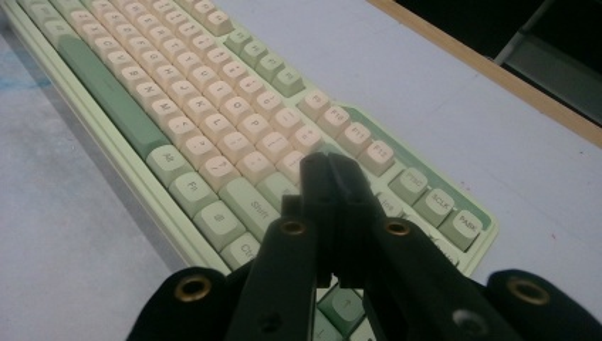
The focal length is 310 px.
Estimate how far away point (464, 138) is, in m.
0.286
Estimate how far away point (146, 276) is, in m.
0.159
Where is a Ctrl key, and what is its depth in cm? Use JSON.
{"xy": [239, 252], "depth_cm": 14.7}
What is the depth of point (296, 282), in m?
0.057
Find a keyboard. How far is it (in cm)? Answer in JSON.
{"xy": [206, 117], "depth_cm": 19.6}
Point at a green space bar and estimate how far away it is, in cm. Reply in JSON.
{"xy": [137, 127], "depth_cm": 18.0}
